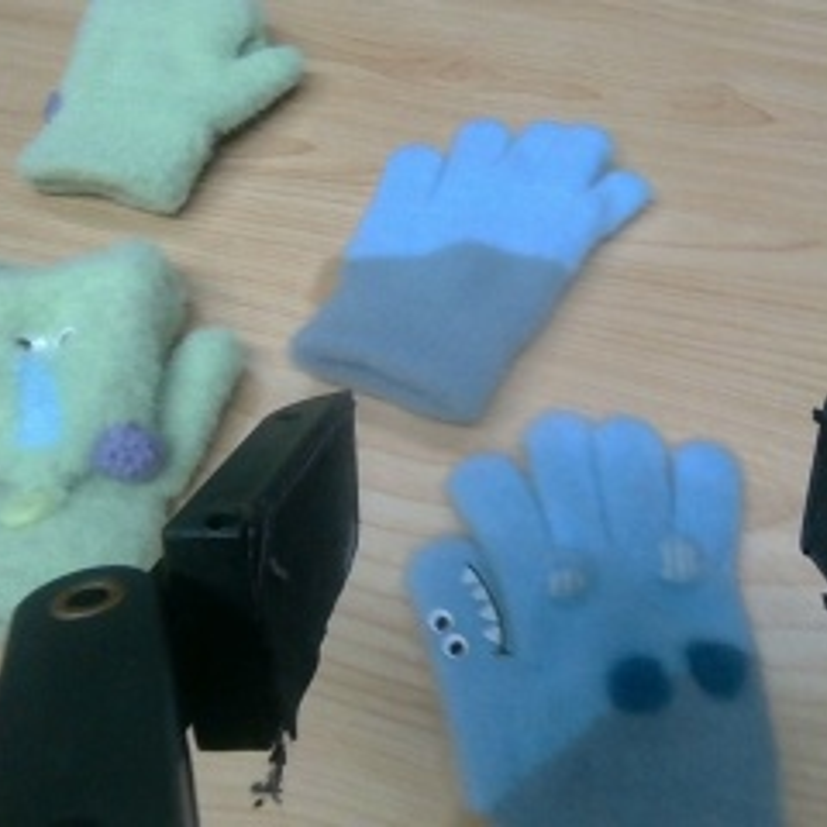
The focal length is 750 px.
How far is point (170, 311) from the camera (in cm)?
21.0
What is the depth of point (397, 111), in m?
0.28
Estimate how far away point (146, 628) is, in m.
0.06
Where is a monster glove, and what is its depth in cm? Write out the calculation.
Location: (587, 642)
Edges: (429, 648), (743, 608)
Span in pixels = √((743 - 429)² + (648 - 608)²) = 317 px
Physical span ≈ 7.4 cm
Depth = focal length · physical span / span in pixels = 750 · 7.4 / 317 = 17.5 cm
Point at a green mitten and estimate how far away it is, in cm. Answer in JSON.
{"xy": [70, 404], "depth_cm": 18.7}
